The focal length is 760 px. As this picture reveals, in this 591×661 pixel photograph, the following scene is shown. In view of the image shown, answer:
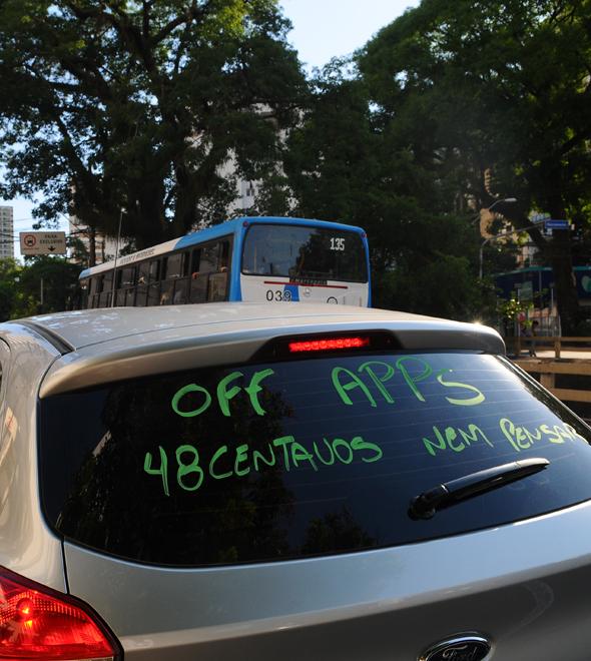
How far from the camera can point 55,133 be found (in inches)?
1132

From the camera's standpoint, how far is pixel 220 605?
1.35 metres

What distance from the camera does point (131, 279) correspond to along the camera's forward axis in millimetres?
20219

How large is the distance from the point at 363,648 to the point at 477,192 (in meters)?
35.6

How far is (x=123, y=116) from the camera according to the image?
25297 millimetres

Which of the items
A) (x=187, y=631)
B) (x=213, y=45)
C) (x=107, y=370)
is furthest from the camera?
(x=213, y=45)

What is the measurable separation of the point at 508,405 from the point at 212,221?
28.2 m

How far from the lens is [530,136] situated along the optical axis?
3128 centimetres

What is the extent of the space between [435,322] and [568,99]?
105 ft

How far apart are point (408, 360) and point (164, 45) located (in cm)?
2968

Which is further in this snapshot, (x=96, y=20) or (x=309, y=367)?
(x=96, y=20)

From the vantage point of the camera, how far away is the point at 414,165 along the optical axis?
32000 millimetres

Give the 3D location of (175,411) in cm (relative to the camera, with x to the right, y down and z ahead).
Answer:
(-25, 17, 159)

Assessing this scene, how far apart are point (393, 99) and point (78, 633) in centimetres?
3721

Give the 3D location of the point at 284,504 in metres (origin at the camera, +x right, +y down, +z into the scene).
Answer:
(-0.02, 0.35, 1.53)

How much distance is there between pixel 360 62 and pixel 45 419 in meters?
39.4

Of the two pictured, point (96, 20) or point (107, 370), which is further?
point (96, 20)

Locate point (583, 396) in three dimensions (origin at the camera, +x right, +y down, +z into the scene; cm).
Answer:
(319, 73, 841)

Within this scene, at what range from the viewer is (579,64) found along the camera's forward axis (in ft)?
98.4

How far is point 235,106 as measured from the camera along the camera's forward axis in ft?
83.8

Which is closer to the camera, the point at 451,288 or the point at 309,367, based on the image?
the point at 309,367

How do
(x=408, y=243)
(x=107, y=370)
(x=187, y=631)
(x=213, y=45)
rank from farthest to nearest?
(x=408, y=243)
(x=213, y=45)
(x=107, y=370)
(x=187, y=631)

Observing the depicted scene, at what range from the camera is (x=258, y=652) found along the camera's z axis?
4.34 ft
